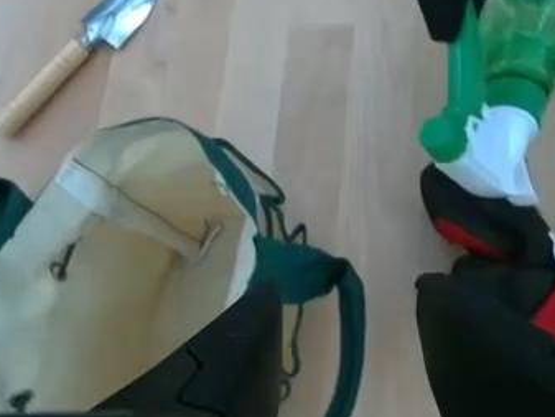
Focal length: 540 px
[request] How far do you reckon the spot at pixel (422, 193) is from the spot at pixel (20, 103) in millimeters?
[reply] That's roughly 310 mm.
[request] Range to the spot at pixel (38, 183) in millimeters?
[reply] It's roughly 405 mm from the lens.
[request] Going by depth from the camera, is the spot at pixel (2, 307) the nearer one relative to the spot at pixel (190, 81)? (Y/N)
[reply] Y
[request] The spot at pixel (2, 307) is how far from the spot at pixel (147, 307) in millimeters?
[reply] ~123 mm
